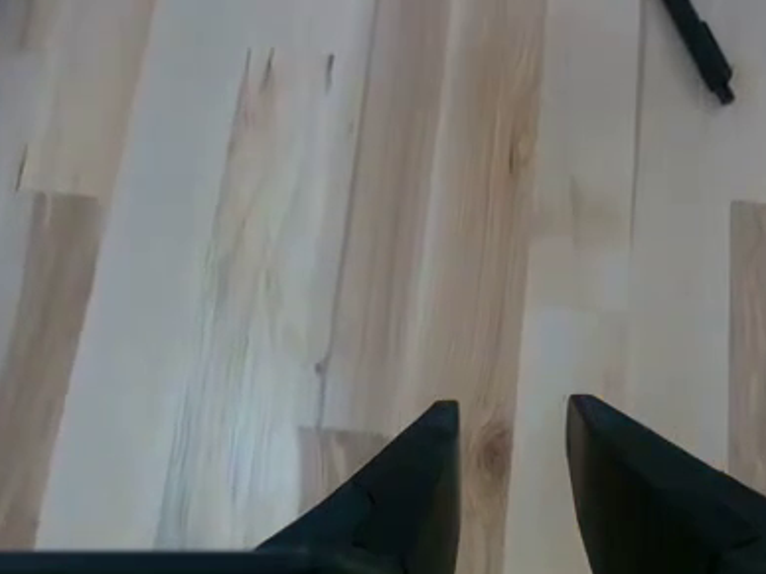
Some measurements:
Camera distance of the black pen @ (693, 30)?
Approx. 0.289 meters.
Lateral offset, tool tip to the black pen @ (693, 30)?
Right by 0.099 meters.
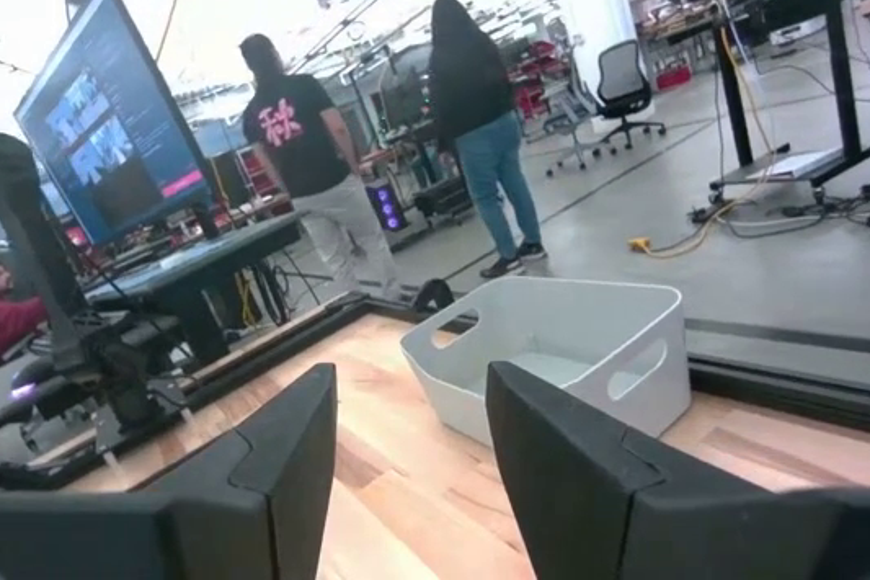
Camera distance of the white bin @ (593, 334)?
Approx. 0.437 meters.
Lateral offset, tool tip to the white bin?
Right by 0.181 meters.
